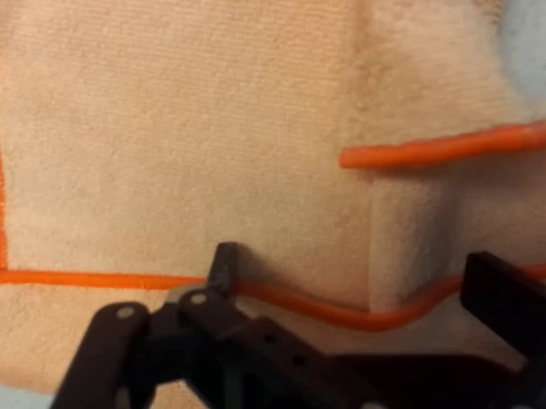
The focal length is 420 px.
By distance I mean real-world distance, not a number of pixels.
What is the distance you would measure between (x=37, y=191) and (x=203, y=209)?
69mm

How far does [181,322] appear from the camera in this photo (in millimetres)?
111

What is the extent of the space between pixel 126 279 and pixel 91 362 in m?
0.09

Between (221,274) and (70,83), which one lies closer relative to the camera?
(221,274)

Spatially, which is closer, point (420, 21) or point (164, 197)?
point (420, 21)

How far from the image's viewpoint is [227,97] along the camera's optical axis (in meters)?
0.15

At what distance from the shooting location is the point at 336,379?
3.04 inches

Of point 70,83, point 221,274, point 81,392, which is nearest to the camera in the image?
point 81,392

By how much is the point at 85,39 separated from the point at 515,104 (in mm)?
147

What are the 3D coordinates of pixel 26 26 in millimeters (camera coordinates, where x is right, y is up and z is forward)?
(-89, 64, 149)

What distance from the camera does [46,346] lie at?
0.617ft

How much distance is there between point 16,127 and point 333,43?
124mm

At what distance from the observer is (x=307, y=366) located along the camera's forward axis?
0.08 m

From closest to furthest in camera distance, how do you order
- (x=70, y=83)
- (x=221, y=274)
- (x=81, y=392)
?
(x=81, y=392)
(x=221, y=274)
(x=70, y=83)

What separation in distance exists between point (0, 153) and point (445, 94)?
0.17 m

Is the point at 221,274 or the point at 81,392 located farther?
the point at 221,274

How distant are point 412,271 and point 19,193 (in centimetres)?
15.9

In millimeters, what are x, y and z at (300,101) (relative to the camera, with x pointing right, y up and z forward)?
(10, 36, 146)

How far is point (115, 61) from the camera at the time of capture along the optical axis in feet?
0.49

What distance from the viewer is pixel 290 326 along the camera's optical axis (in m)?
0.16

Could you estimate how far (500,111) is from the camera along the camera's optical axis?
0.440 feet

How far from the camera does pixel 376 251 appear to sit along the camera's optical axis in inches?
6.07

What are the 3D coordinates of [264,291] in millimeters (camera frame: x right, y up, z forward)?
(-4, -34, 164)
